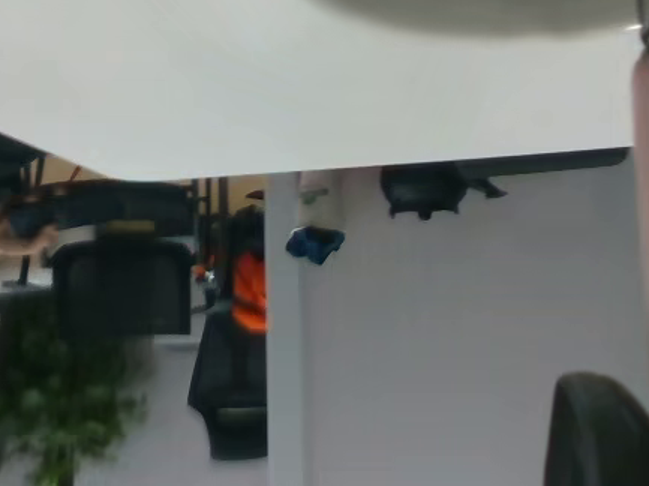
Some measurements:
The z-distance from the camera to the spot at pixel x=72, y=326 is 10.0 feet.
The z-distance from the camera to the spot at pixel x=484, y=474 is 4.8 feet.
The z-distance from the camera to the spot at pixel x=92, y=263 is 10.0 feet.
The z-distance from the camera to the spot at pixel x=120, y=290 is 10.0 feet.
The z-distance from the camera to the spot at pixel x=399, y=458 is 5.0 feet.
